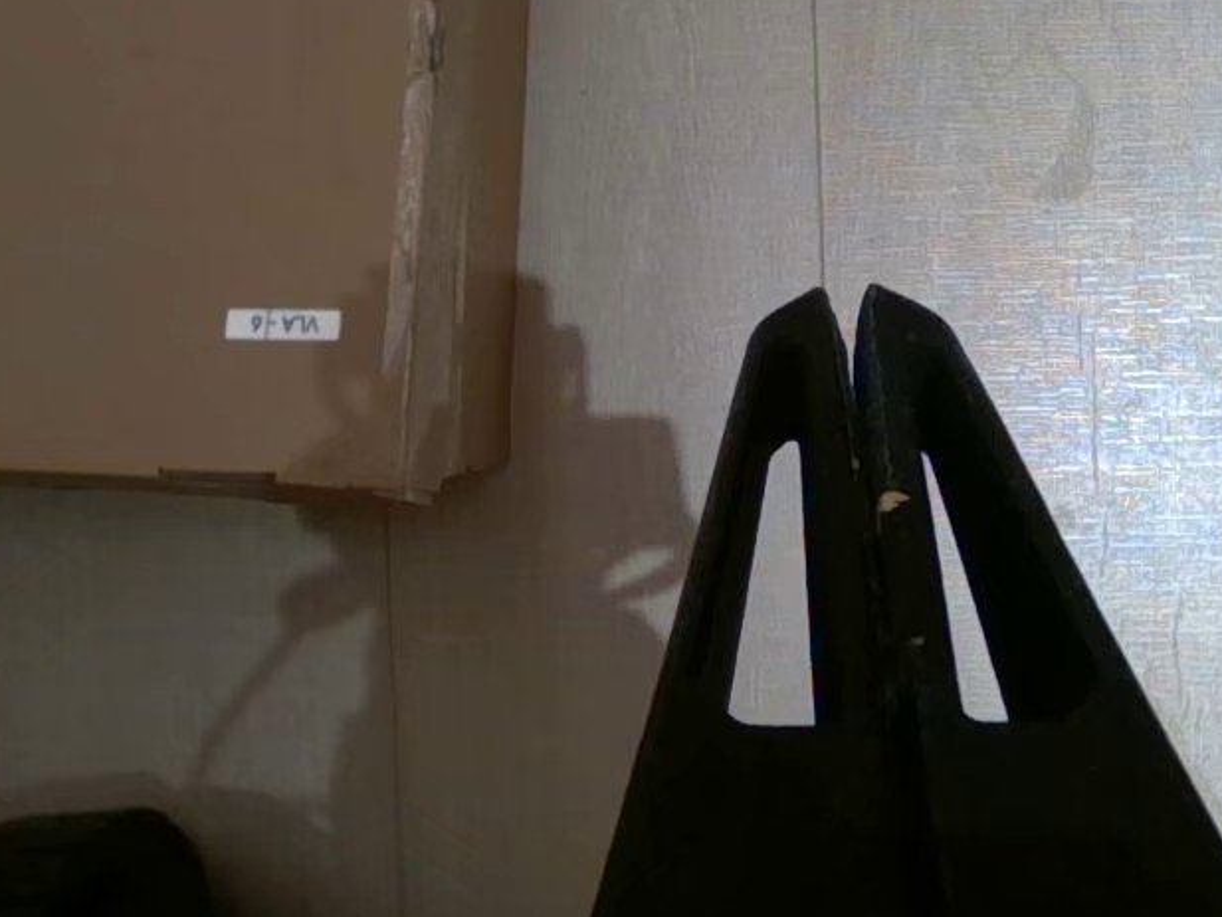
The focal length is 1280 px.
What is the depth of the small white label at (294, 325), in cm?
44.2
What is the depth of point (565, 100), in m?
0.568
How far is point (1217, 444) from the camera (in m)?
0.544
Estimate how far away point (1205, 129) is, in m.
0.539
